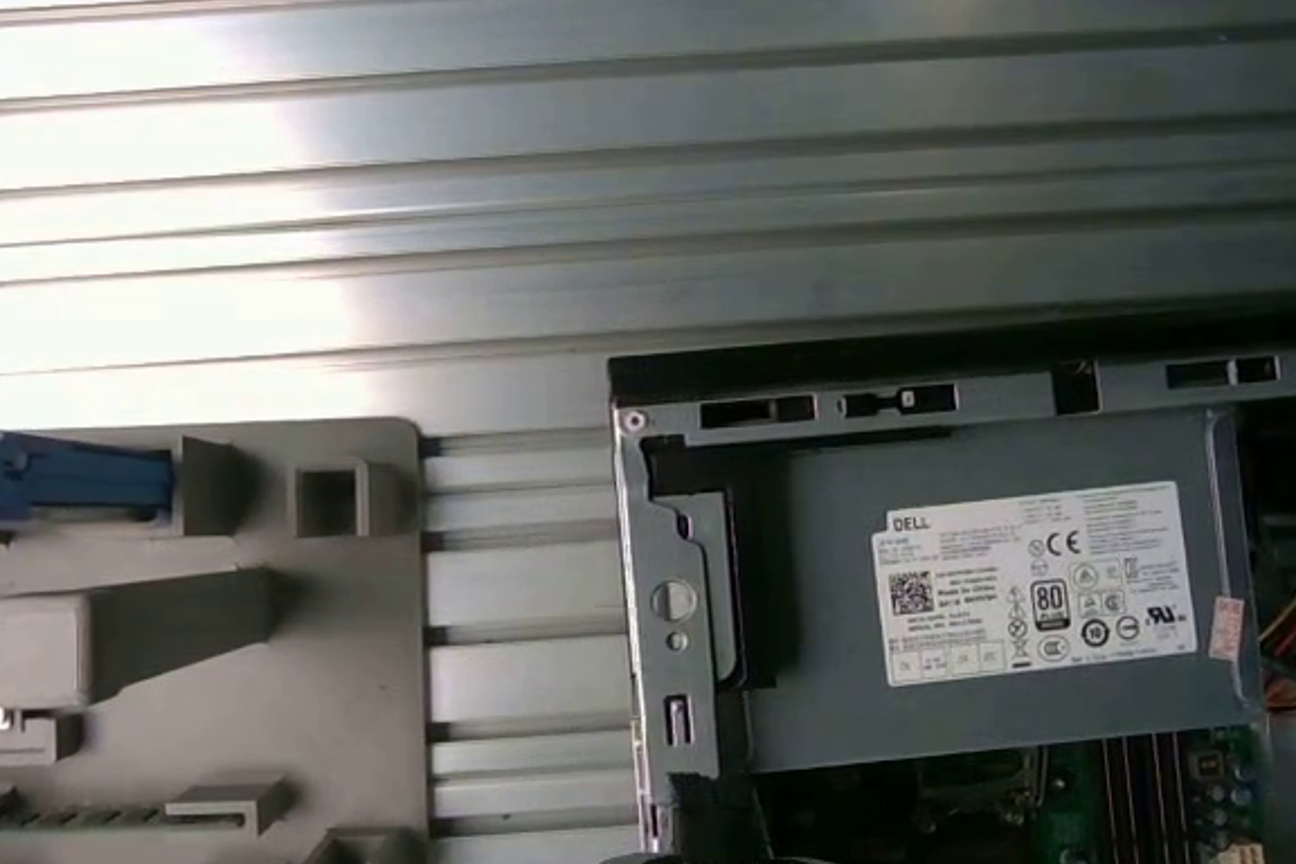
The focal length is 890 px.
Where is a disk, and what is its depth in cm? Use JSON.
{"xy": [48, 480], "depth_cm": 25.8}
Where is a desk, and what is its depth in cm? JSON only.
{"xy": [586, 149], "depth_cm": 37.9}
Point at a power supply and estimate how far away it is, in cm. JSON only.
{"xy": [993, 599], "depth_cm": 21.6}
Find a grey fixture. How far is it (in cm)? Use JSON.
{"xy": [338, 667], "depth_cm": 36.5}
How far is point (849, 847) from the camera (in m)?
0.35
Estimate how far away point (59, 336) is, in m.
0.38
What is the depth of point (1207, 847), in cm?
35.1
